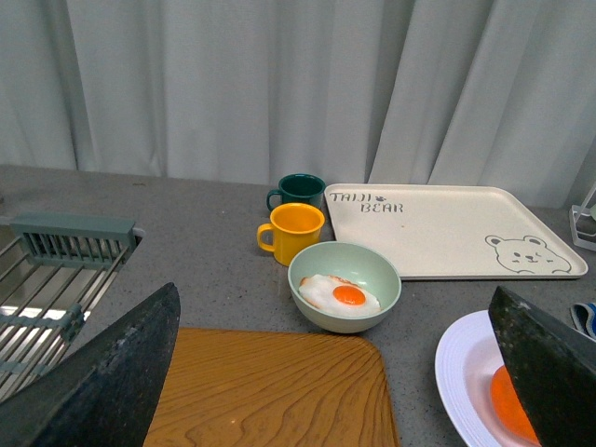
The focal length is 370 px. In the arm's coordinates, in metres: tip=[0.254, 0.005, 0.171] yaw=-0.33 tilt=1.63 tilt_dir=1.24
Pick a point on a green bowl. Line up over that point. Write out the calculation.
Green bowl: at (372, 318)
Spot straight below the gripper: below the image
Error right in the image ≈ 0.078 m
Error up in the image ≈ 0.234 m
Image right, in the arm's axes = (cos(yaw), sin(yaw)) = (cos(-0.33), sin(-0.33)) = (0.946, -0.324)
Image up, in the arm's axes = (-sin(yaw), cos(yaw)) = (0.324, 0.946)
Move = error right * image right + error up * image up = 0.078 * (0.946, -0.324) + 0.234 * (0.324, 0.946) = (0.150, 0.196) m
Target = tip + move = (0.254, 0.005) + (0.150, 0.196) = (0.404, 0.201) m
Length of the move = sqrt(0.150^2 + 0.196^2) = 0.247 m
Lined up already (within 0.02 m)? 0.247 >= 0.02, so no
